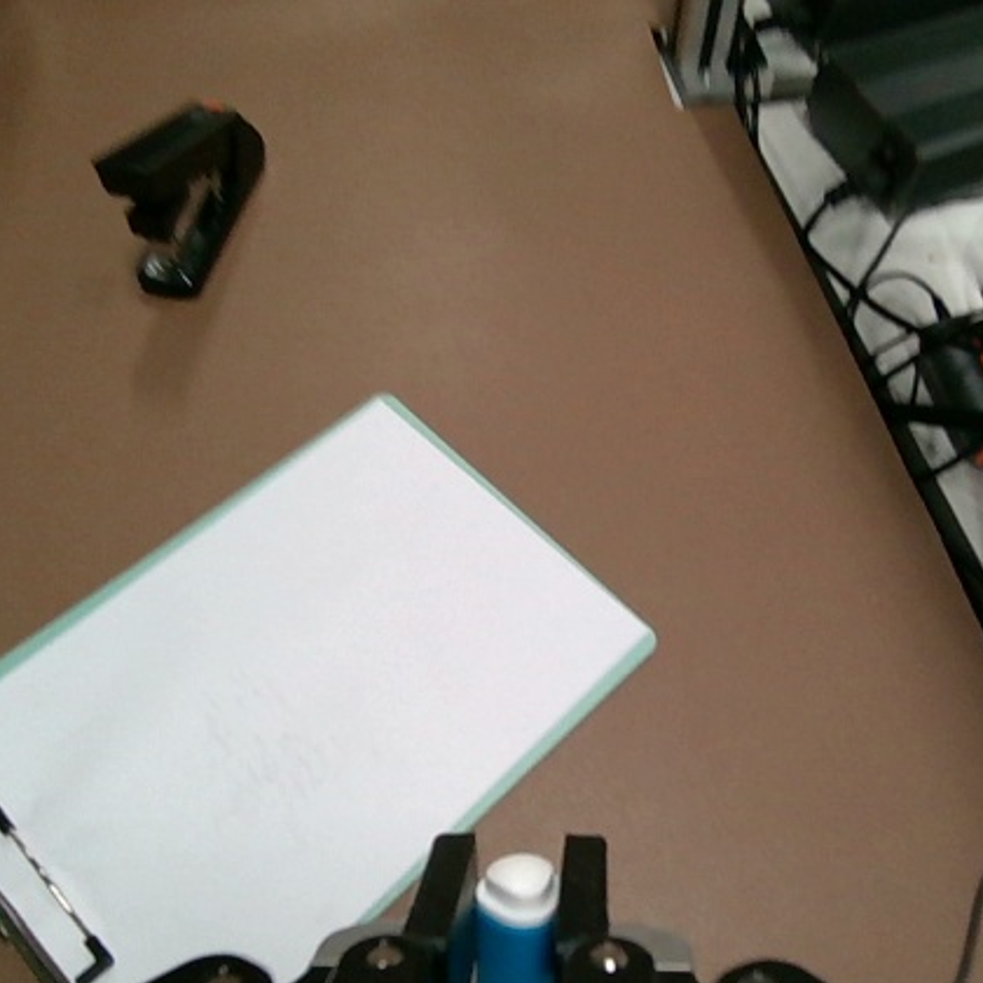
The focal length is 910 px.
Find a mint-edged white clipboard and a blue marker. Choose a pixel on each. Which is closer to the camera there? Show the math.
Mint-edged white clipboard: pixel (228, 754), depth ≈ 42.9 cm
Blue marker: pixel (518, 888), depth ≈ 16.3 cm
Comparison: 16.3 < 42.9
Closer: blue marker
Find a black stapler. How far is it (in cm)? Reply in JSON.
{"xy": [186, 174], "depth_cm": 52.4}
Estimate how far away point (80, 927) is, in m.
0.39
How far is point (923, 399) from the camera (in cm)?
55.9
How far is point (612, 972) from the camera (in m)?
0.11
